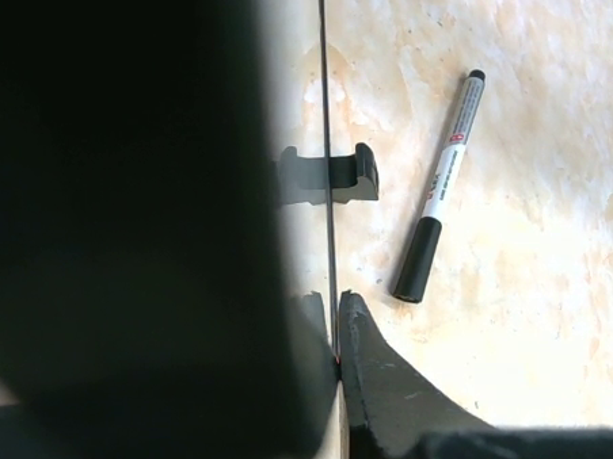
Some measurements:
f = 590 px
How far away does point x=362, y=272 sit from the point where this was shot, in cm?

24.8 cm

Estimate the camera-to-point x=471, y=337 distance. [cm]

27.8 cm

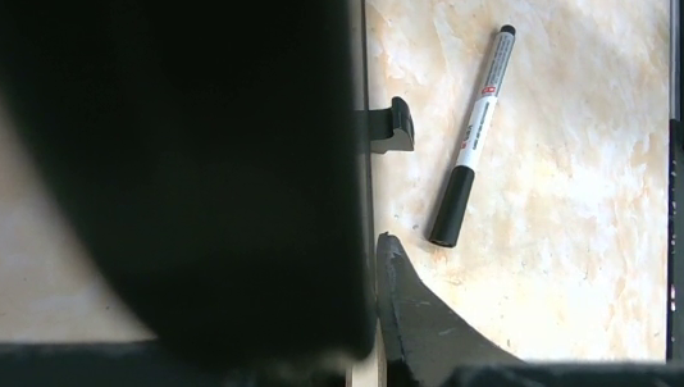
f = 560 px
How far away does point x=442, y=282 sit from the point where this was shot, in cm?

25.5 cm

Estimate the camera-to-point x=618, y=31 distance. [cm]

39.5 cm

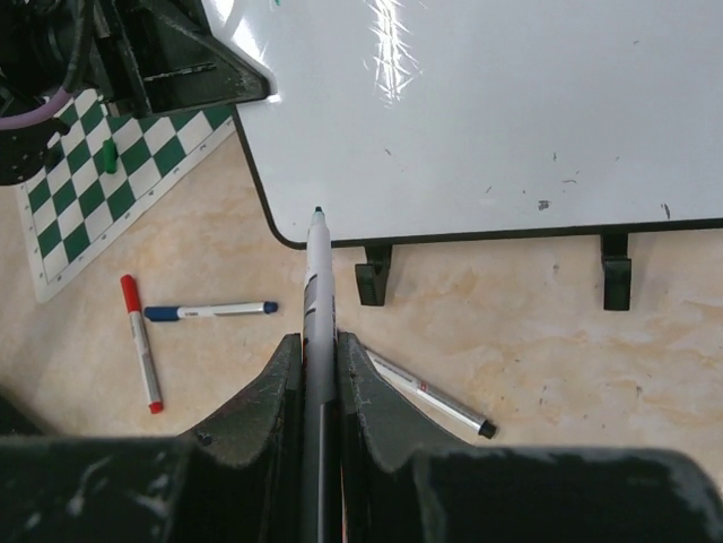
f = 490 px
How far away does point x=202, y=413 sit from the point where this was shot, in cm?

39.6 cm

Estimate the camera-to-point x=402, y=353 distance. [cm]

34.3 cm

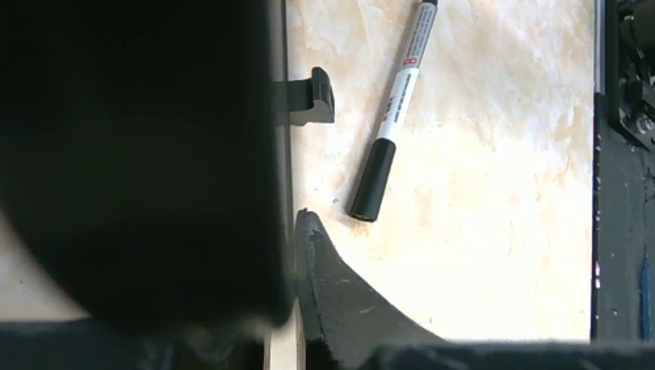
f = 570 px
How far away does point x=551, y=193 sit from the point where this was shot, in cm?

37.8 cm

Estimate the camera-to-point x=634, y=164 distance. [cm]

46.1 cm

